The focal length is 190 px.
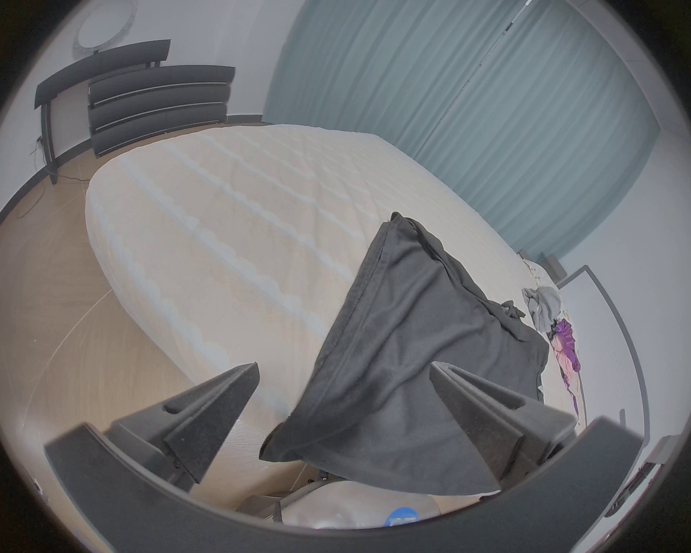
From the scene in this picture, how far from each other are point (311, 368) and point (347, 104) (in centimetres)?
192.2

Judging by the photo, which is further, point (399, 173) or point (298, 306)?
point (399, 173)

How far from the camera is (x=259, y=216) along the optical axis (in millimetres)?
213

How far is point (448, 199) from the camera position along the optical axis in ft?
2.63

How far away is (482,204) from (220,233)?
1.81 m

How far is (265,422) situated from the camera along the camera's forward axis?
0.12 m

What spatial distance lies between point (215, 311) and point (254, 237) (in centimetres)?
9.2

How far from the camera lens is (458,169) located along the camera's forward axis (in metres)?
1.23

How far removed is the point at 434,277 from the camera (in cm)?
29.4

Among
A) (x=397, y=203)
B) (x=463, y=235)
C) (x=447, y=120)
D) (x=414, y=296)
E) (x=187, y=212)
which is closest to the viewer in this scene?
(x=187, y=212)

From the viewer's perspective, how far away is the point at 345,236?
26.3 cm

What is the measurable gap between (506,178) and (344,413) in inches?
72.21

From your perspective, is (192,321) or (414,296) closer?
(192,321)

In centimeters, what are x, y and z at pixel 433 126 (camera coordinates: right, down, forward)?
(68.0, -115.8, 111.0)

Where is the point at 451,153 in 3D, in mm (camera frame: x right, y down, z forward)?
(832, -971, 1176)

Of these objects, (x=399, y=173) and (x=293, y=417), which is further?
(x=399, y=173)

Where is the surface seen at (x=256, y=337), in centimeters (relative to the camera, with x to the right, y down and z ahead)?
(-7.4, 5.0, 14.2)

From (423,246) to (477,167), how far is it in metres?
1.46

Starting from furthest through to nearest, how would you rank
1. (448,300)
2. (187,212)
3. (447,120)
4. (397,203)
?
(447,120) → (397,203) → (448,300) → (187,212)

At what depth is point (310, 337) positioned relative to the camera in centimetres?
16.3

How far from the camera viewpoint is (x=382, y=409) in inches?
5.55

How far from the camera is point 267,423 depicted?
0.12 metres

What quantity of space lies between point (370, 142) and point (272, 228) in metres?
0.92
